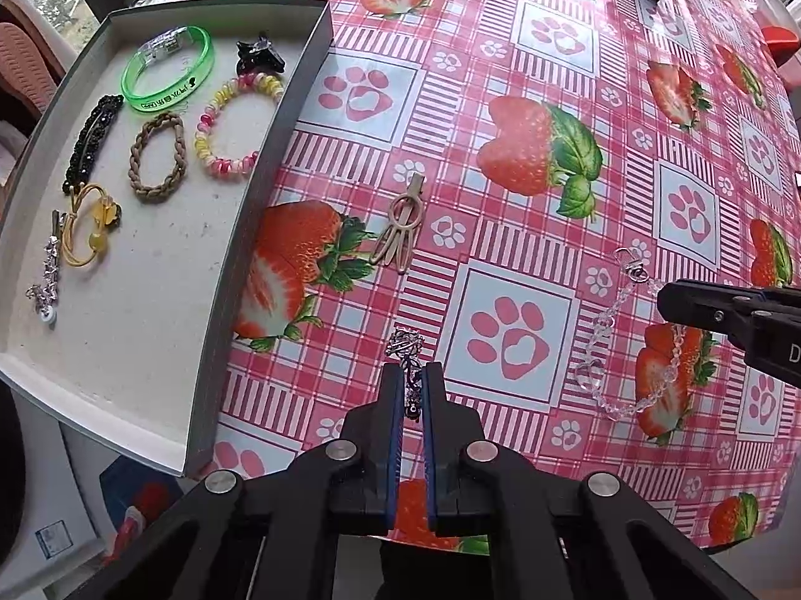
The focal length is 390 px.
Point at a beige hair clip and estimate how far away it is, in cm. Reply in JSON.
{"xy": [401, 229], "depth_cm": 21.2}
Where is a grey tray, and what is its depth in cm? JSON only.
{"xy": [259, 197], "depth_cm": 19.4}
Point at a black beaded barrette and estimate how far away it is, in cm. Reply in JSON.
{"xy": [92, 141], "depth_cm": 19.6}
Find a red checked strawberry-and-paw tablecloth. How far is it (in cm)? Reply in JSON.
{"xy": [536, 53], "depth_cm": 25.6}
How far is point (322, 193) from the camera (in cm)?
21.7
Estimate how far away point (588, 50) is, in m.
0.264
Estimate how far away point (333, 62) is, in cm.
23.7
